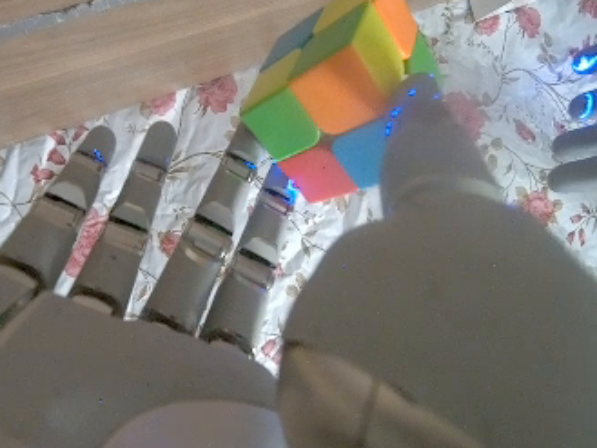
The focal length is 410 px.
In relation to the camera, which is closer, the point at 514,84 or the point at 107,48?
the point at 107,48

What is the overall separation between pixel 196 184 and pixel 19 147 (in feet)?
0.778

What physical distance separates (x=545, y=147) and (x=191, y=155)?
563 mm

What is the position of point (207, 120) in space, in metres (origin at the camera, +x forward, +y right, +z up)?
(0.559, -0.129, 0.135)

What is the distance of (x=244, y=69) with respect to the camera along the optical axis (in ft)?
1.921

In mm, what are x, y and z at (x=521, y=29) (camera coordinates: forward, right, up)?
(803, 360, 303)

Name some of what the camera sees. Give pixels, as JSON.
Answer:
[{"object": "cube", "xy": [340, 86]}]

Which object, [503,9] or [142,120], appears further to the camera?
[503,9]

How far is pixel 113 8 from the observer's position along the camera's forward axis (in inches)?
11.01

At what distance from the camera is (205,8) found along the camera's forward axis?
0.352 metres

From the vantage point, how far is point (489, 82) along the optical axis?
747 mm

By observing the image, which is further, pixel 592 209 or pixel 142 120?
pixel 592 209

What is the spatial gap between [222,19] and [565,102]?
0.659 meters

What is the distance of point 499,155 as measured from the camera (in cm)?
71.2

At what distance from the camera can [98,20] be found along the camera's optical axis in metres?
0.283

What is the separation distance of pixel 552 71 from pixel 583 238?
0.266 m

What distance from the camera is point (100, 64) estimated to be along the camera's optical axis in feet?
1.158

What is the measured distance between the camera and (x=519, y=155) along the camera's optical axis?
729mm
